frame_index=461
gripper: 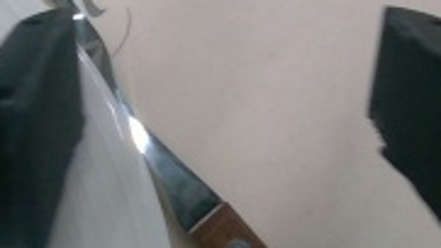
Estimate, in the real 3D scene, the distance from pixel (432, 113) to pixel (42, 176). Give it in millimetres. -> 66 mm
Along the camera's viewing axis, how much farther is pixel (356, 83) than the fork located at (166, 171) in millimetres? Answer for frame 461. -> 22 mm
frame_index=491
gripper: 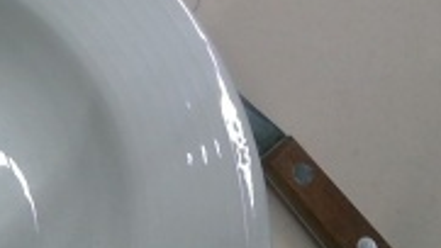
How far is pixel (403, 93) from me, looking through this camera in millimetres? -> 183 mm
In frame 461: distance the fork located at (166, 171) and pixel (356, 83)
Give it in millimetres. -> 64 mm
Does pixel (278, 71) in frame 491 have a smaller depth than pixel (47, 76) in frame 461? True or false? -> False
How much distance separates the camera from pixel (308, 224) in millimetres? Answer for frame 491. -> 154 mm
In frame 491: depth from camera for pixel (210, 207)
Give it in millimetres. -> 127 mm
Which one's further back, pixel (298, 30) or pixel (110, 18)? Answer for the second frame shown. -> Pixel (298, 30)
